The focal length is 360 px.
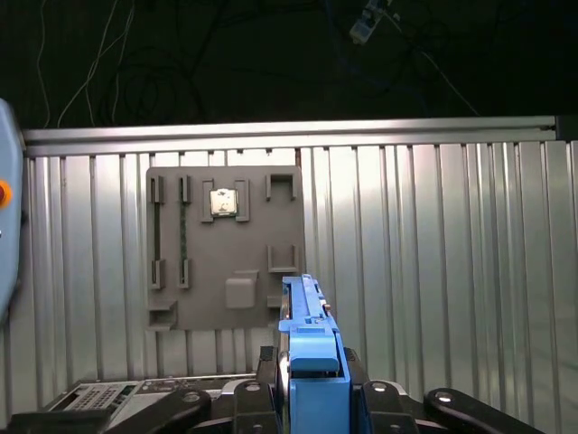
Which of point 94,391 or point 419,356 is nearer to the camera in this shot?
point 94,391

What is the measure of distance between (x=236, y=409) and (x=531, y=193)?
0.562 m

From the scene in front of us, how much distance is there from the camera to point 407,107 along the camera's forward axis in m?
1.356

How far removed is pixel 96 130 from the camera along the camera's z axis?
479 millimetres

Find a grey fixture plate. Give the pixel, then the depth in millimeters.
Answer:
[226,245], 475 millimeters

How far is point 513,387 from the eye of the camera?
1.658 ft

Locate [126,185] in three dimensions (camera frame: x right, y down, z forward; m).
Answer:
(-0.219, -0.049, 0.481)

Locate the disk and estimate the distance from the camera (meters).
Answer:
[307, 329], 0.140 meters

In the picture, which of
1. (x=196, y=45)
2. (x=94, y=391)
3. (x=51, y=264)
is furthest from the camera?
(x=196, y=45)

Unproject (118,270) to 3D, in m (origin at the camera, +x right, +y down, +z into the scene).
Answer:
(-0.230, 0.066, 0.479)

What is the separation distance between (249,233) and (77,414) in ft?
0.871

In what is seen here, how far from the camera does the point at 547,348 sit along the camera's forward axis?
510 mm

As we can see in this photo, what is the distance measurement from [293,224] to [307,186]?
0.185 ft

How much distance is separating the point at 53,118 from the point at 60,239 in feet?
3.491

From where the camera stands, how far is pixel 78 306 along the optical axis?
18.71 inches

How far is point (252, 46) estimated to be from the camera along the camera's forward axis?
1316 millimetres

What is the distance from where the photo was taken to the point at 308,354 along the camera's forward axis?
126mm

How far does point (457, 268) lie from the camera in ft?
1.656

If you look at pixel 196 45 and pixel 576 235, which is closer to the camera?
pixel 576 235

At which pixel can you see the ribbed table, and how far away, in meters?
(433, 270), 0.503 meters
